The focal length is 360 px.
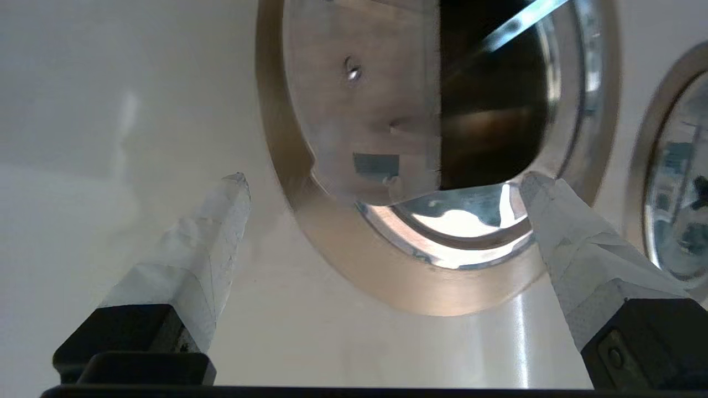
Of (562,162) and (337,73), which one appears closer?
(337,73)

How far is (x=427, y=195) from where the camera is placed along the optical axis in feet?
0.759

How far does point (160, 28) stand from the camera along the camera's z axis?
6.19 inches

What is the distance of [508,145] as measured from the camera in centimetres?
26.1

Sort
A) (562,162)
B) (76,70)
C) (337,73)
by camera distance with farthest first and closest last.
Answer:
1. (562,162)
2. (337,73)
3. (76,70)

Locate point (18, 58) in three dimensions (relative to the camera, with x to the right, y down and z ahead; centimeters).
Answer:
(-13.0, -5.6, 13.8)

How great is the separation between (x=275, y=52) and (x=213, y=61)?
3.1cm

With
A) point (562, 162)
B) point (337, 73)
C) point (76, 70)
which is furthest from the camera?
point (562, 162)

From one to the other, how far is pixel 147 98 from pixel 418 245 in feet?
0.557

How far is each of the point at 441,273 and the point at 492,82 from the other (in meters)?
0.137

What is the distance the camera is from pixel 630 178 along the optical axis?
1.112 feet

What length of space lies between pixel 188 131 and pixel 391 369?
192 mm

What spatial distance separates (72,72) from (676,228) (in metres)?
0.534

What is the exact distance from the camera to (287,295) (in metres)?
0.200

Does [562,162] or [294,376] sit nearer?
[294,376]

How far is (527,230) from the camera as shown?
276 millimetres

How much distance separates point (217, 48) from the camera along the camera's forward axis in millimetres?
169

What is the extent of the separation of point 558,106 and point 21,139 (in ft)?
1.067

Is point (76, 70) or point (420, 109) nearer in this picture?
point (76, 70)

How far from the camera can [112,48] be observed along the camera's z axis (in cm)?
15.0

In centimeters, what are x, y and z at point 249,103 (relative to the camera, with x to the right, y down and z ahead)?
(-5.2, -5.0, 17.8)

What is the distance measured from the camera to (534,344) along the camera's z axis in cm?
30.5

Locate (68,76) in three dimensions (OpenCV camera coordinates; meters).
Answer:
(-0.117, -0.052, 0.145)
